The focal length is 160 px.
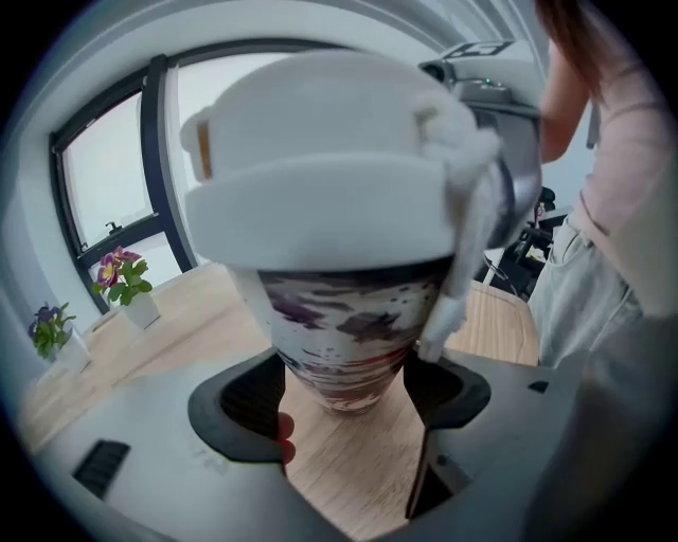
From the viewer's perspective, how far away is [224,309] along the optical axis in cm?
23.2

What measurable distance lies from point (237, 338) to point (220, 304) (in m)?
0.098

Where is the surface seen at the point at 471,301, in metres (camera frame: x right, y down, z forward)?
(0.220, 0.055, 0.225)

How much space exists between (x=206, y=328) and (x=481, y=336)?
15.89 inches

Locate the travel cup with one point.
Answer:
(343, 339)

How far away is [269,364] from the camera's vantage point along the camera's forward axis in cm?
8.2

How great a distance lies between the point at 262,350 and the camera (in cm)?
17.4

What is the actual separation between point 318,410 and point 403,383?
0.292 ft

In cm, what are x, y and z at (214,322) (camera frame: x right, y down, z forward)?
(-20.3, 8.6, 20.8)

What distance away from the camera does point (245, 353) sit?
169mm

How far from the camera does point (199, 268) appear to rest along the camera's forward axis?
1.220ft

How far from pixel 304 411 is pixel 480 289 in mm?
333

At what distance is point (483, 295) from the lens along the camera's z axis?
9.01 inches

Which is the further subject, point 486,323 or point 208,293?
point 208,293

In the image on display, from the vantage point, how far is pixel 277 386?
3.31 inches

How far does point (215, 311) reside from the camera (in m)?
0.227
